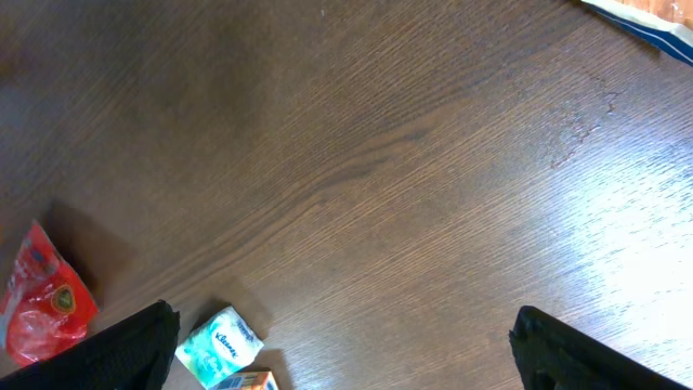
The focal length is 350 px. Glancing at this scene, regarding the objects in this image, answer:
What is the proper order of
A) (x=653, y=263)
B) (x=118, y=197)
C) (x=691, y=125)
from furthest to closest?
1. (x=118, y=197)
2. (x=653, y=263)
3. (x=691, y=125)

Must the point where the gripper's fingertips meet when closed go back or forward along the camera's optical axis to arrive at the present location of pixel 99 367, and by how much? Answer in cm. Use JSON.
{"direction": "back", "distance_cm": 2.9}

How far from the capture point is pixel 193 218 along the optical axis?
1.065ft

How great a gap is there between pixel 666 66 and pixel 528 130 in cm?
8.6

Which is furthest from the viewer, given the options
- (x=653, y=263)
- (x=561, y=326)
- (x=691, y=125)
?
(x=653, y=263)

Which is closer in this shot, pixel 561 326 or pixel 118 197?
pixel 561 326

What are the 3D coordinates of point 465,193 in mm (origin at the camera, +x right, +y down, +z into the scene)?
(93, 0, 268)

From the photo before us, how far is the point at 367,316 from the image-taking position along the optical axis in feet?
1.02

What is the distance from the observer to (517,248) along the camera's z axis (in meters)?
0.27

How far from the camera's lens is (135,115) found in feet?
1.02

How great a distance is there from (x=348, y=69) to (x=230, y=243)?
18.5 cm

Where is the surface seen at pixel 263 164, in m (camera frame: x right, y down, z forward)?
(-0.067, -0.025, 0.296)

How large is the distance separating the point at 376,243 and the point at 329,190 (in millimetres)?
59

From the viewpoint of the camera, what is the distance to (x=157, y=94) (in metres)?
0.30

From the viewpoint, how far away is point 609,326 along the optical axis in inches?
10.61

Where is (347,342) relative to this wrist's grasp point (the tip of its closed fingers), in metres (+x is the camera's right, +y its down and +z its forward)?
(0.004, 0.103, 0.229)

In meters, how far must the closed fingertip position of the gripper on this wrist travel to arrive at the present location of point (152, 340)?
0.05

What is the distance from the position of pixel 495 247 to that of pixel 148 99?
31.5 centimetres

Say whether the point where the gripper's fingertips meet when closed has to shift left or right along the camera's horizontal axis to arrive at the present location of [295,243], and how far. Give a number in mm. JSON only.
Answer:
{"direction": "left", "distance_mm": 42}

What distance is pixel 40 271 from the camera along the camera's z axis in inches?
13.40

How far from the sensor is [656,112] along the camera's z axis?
22.9 centimetres

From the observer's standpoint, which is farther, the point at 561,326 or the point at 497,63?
the point at 497,63

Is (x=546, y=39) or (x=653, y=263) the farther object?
(x=653, y=263)

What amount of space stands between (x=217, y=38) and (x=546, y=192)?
278 millimetres

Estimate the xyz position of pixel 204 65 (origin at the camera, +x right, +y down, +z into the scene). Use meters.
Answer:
(-0.114, -0.105, 0.286)

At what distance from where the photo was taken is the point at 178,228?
1.086 feet

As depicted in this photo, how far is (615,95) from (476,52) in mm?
95
